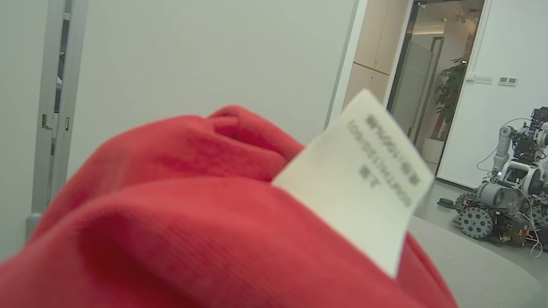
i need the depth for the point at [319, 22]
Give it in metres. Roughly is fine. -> About 1.2 m.
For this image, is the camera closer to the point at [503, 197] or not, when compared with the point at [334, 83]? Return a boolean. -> False
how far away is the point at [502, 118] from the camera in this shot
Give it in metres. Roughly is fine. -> About 3.6 m.
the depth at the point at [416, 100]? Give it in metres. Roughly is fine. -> About 4.4 m.
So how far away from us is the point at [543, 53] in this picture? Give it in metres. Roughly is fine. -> About 3.3 m.
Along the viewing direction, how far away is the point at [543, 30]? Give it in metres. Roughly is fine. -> About 3.3 m.
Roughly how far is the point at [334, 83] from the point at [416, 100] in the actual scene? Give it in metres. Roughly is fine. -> About 3.6 m.
